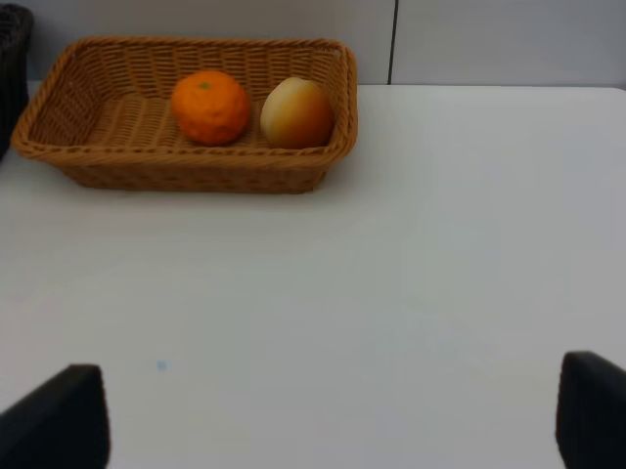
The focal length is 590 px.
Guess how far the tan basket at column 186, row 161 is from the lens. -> 19.5 in
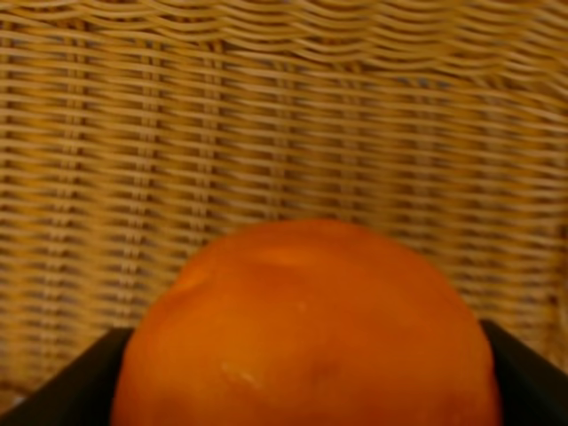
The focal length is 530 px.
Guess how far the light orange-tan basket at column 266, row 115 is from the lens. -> 7.3 in
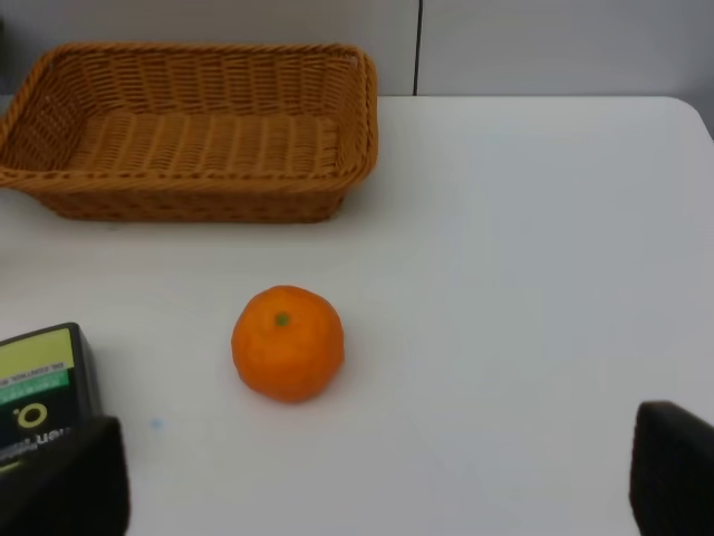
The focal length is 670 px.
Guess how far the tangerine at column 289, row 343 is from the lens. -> 15.9 in
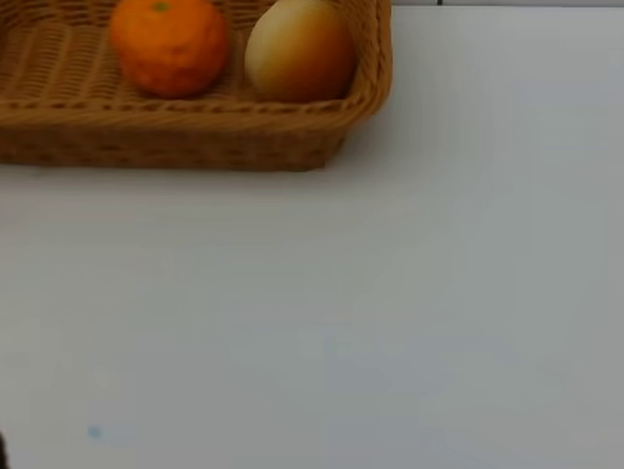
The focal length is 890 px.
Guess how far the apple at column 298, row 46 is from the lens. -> 20.7 in
